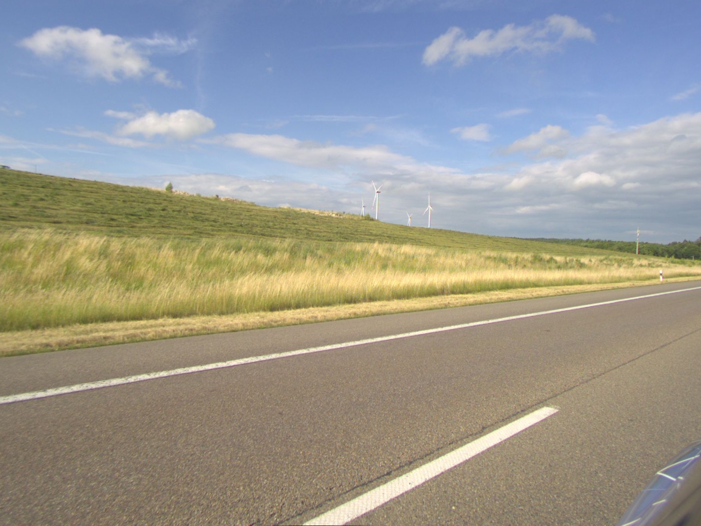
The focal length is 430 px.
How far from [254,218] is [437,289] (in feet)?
132

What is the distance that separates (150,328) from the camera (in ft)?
31.4

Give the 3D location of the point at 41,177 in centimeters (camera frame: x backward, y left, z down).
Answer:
(-5589, 4165, -1103)

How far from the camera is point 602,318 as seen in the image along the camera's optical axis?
1217cm

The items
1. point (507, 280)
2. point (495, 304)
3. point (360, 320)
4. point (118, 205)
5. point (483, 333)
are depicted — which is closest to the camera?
point (483, 333)

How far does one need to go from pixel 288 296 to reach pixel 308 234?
3691 centimetres

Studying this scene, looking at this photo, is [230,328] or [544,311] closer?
[230,328]

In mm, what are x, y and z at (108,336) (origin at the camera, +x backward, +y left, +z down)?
(-8182, 4707, 1383)

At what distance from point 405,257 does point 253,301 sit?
28.4 metres

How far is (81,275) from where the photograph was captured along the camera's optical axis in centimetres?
1753

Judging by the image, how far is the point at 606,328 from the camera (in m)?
10.3

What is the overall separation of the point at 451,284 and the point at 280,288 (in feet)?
30.3

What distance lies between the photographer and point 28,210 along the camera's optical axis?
31526 millimetres

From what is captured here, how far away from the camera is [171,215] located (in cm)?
4212

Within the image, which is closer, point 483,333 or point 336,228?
point 483,333

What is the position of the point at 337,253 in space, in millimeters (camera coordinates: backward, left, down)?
(-37383, 1173, -795)

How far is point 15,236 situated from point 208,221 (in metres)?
24.0

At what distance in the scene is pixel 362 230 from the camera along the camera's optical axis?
218 ft

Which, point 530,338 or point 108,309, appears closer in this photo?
point 530,338

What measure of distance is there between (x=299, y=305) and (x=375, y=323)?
4566 millimetres

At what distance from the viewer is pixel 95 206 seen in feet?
128

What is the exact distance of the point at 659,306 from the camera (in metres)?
15.7

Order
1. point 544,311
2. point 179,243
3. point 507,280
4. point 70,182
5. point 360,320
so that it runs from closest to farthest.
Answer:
point 360,320 < point 544,311 < point 507,280 < point 179,243 < point 70,182
